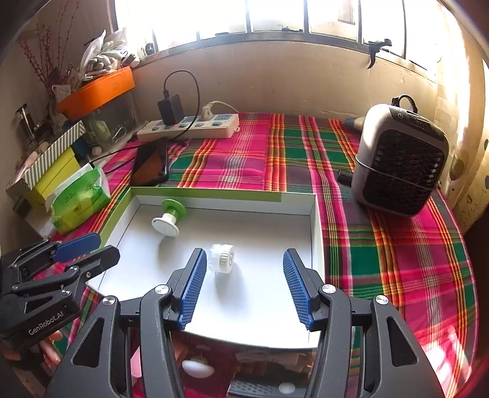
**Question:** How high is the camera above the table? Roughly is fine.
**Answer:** around 17 cm

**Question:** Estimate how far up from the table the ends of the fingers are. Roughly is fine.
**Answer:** around 5 cm

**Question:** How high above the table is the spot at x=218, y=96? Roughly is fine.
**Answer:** around 4 cm

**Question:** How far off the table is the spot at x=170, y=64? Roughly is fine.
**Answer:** around 17 cm

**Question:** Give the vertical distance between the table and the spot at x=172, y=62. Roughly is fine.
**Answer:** around 17 cm

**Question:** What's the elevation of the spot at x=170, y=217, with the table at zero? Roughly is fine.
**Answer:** around 3 cm

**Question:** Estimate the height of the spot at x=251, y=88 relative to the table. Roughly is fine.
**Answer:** around 6 cm

